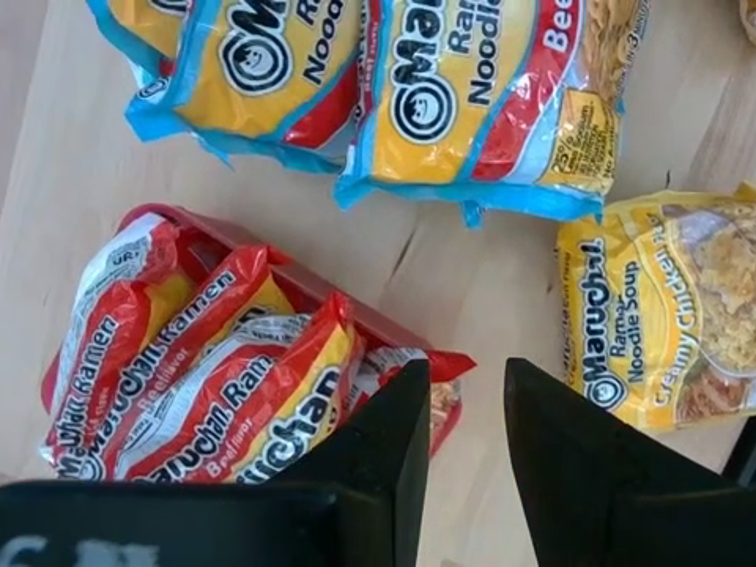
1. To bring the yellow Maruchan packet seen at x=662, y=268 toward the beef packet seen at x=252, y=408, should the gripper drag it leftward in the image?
yes
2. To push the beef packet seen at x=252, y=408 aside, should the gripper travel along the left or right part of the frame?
left
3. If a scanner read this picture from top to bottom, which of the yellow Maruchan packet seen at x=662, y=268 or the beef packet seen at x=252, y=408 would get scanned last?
the beef packet
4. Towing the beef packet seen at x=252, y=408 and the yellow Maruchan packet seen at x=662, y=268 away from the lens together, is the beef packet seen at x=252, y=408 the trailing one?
yes
